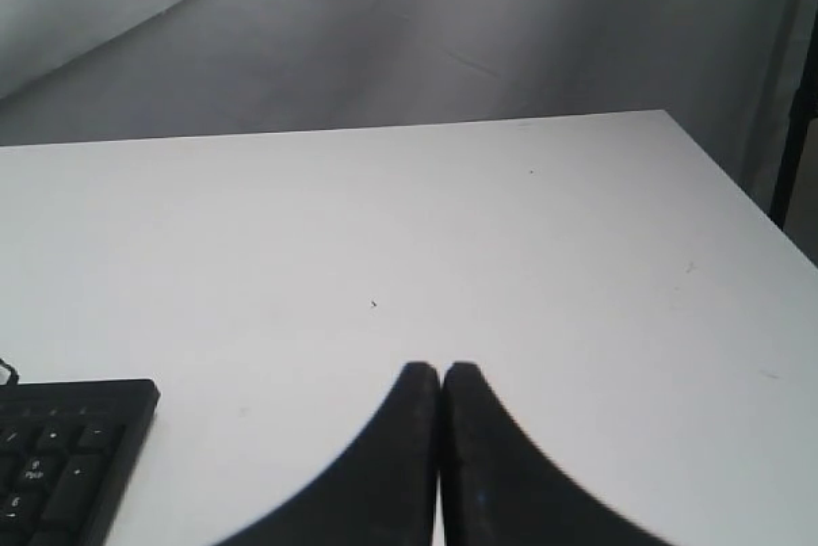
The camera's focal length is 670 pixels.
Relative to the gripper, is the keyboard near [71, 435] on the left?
yep
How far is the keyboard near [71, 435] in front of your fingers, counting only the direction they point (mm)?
147 millimetres
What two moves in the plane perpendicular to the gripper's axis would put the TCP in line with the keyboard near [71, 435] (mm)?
left by 156 millimetres; down by 100 millimetres
